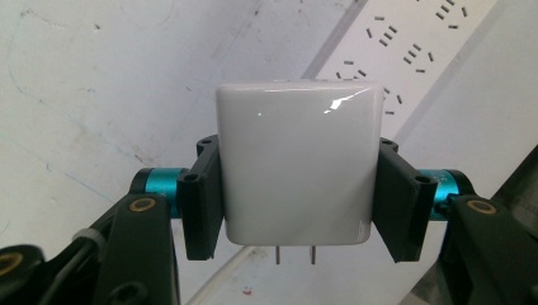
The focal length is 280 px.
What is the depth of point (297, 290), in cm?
29.5
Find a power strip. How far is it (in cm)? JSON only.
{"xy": [406, 36], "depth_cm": 22.5}
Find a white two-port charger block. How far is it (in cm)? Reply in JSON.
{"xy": [300, 127], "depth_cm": 8.3}
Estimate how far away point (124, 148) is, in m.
0.27
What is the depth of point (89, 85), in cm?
26.3
